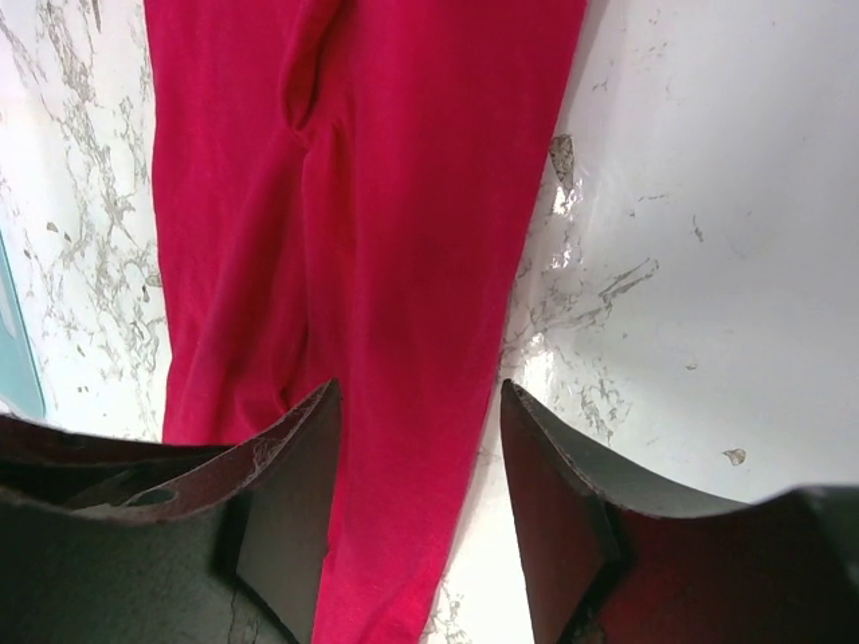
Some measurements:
- How far is the red cloth located at <350, 148> from where the fingertips are?
Options: 8.4 centimeters | 4.0 centimeters
- 8.4 centimeters
